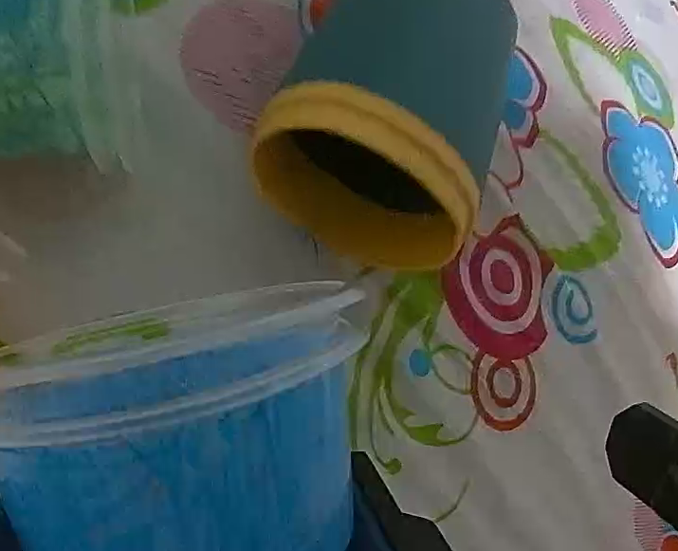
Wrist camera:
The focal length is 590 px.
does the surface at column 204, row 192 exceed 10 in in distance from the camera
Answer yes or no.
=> no
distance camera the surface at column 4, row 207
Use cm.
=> approx. 15.1 cm
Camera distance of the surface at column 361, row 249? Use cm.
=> approx. 18.6 cm
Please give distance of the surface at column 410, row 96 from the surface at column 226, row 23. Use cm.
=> approx. 9.2 cm
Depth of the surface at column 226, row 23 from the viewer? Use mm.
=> approx. 197 mm
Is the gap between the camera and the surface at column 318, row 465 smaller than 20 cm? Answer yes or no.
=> yes
